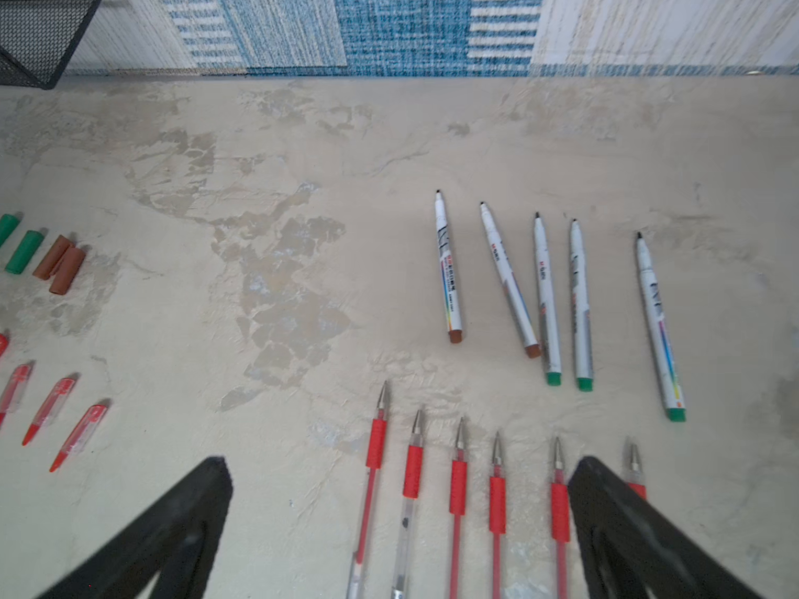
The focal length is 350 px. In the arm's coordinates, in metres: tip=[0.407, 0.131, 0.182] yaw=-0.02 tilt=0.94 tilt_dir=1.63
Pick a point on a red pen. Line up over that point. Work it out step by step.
Red pen: pixel (87, 425)
Spot straight below the gripper: (425, 478)
Error right in the image ~ -0.267 m
Error up in the image ~ 0.032 m
Image right, in the arm's axes = (cos(yaw), sin(yaw)) = (cos(-0.02), sin(-0.02)) = (1.000, -0.020)
Image up, in the arm's axes = (-sin(yaw), cos(yaw)) = (0.020, 1.000)
Move = error right * image right + error up * image up = -0.267 * (1.000, -0.020) + 0.032 * (0.020, 1.000) = (-0.266, 0.037) m
Target = tip + move = (0.407, 0.131) + (-0.266, 0.037) = (0.141, 0.168) m
Length of the move = sqrt((-0.266)**2 + 0.037**2) = 0.269 m
Lined up to begin with (within 0.02 m)? 0.269 >= 0.02, so no
